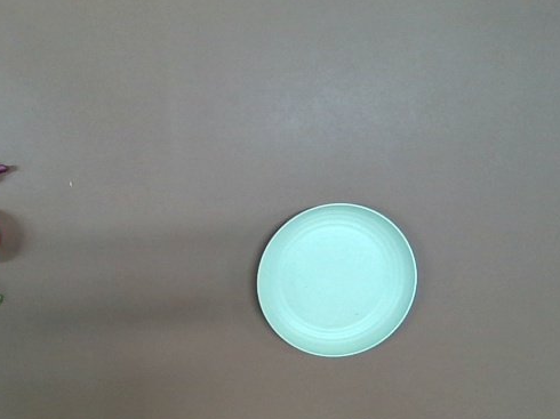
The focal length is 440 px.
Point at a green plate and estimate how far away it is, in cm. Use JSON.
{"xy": [336, 281], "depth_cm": 64.4}
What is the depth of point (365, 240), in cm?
62.9
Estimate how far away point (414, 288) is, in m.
0.63
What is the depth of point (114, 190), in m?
0.63
